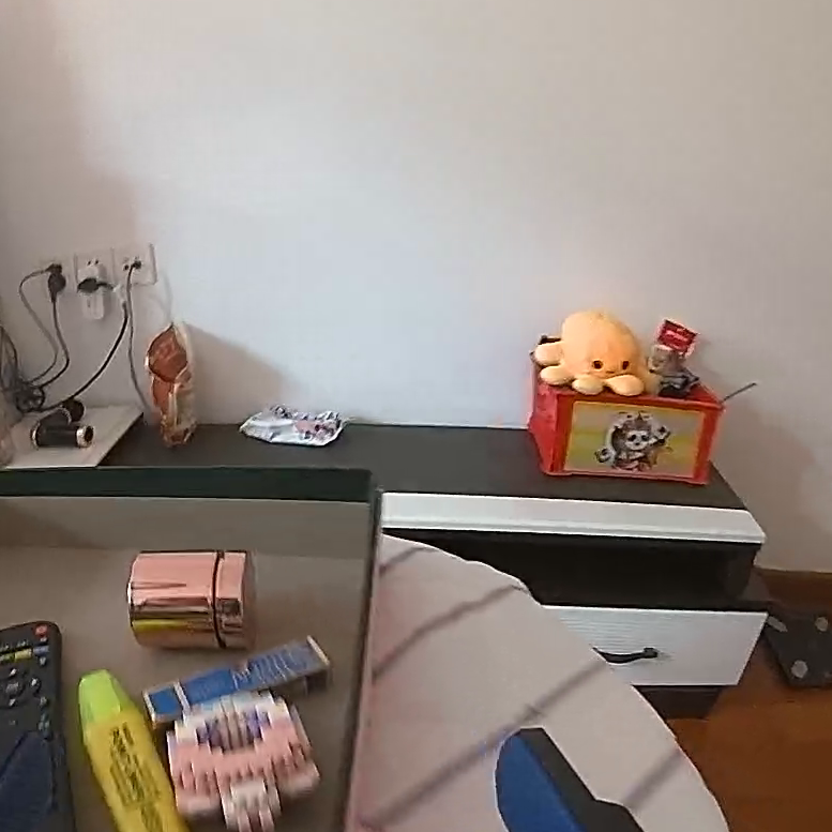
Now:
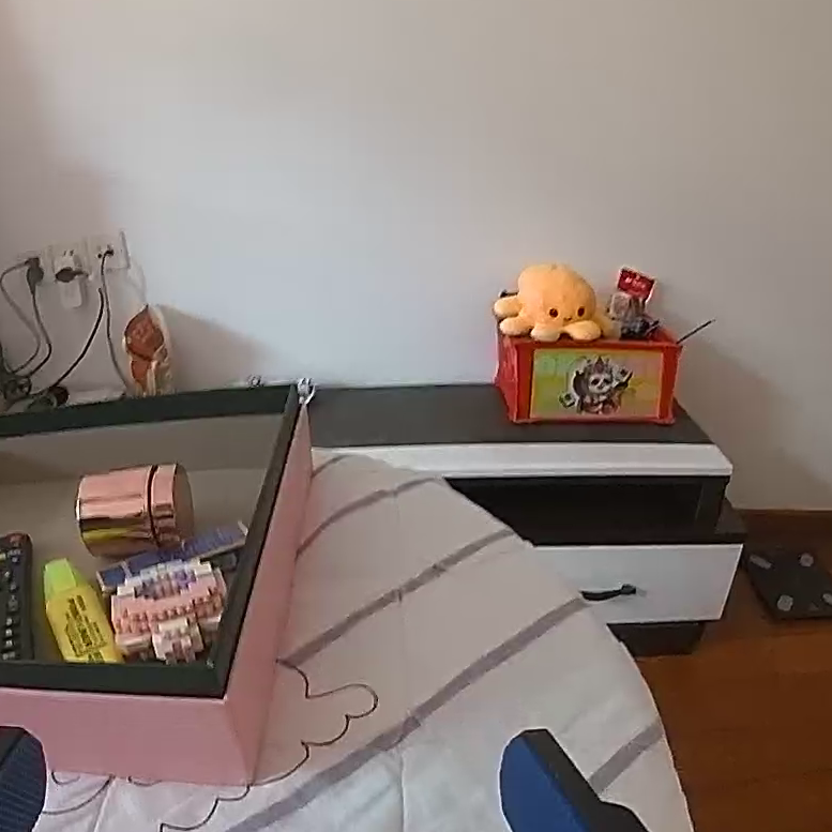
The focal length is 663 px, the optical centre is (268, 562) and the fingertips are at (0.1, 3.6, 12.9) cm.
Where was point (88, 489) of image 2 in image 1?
[140, 573]
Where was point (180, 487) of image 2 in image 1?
[247, 578]
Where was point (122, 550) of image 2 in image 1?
[179, 643]
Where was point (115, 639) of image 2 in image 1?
[174, 796]
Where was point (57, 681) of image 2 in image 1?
out of view
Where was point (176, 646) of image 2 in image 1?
[252, 818]
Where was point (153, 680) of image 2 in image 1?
out of view
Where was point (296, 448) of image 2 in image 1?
[385, 554]
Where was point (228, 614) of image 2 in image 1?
[323, 789]
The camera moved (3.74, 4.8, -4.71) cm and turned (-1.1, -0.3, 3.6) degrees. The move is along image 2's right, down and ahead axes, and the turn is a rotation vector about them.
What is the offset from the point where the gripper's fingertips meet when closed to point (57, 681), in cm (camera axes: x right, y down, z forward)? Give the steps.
Match in image 1: out of view, so can't triangulate
Depth ~ 21.3 cm
Right of the camera ~ -7.1 cm
Down from the camera ~ 4.0 cm
From the fingertips = (right, down, depth) - fingertips = (-7.1, 4.0, 21.3) - (0.1, 3.6, 12.9) = (-7.2, 0.4, 8.4) cm
Between the fingers? no
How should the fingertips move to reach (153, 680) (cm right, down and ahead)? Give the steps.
Match in image 1: out of view, so can't triangulate
Depth ~ 20.5 cm
Right of the camera = (x - centre x) * depth / focal length = (153 - 268) * 20.5 / 663 = -3.6 cm
Down from the camera = (y - centre y) * depth / focal length = (680 - 562) * 20.5 / 663 = 3.6 cm
From the fingertips = (right, down, depth) - fingertips = (-3.6, 3.6, 20.5) - (0.1, 3.6, 12.9) = (-3.7, 0.0, 7.6) cm
Between the fingers? no
